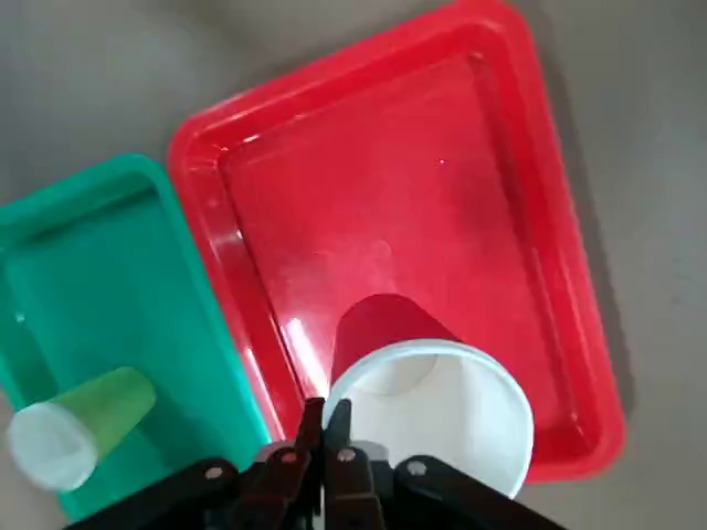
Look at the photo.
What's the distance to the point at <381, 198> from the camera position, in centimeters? 31 cm.
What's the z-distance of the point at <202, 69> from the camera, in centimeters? 32 cm.
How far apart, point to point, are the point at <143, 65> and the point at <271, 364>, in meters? 0.26 m.
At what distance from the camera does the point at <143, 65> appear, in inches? 13 in.
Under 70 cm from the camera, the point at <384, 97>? Yes.
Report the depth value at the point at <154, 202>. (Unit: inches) 14 in.
